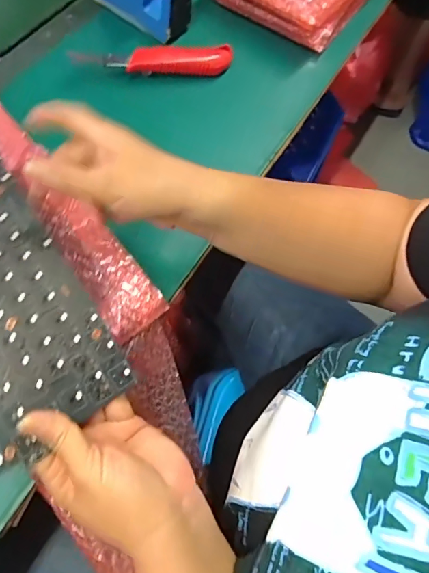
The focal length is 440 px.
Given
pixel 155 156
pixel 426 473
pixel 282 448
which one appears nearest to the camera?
pixel 426 473

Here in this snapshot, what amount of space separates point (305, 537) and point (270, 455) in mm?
103

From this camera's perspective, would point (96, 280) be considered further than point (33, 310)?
Yes

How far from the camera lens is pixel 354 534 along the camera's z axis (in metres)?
0.233

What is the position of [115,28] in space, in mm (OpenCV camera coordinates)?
(-128, -330, 531)

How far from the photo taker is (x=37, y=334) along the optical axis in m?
0.306

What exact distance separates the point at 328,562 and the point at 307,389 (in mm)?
130

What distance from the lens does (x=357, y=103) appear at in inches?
59.32

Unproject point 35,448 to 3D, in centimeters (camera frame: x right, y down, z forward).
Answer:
(-11.9, 10.6, 28.5)

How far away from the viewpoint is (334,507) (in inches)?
9.74

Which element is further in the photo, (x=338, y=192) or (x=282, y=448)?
(x=338, y=192)

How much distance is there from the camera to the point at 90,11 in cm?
53.3

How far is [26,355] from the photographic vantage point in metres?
0.299

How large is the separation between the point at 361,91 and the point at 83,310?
1.454 meters

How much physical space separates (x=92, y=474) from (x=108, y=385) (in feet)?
0.210

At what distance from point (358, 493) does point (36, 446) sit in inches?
7.70

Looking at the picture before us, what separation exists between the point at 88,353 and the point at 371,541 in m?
0.202

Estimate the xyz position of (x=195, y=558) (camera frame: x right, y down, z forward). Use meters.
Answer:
(-0.013, 0.164, 0.277)

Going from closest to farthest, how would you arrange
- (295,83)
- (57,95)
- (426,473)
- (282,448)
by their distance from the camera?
(426,473), (282,448), (57,95), (295,83)

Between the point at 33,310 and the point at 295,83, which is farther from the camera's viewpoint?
the point at 295,83

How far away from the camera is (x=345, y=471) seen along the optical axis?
0.255 meters

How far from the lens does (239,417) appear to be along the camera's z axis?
0.555 metres

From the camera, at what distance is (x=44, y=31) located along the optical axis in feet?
1.620
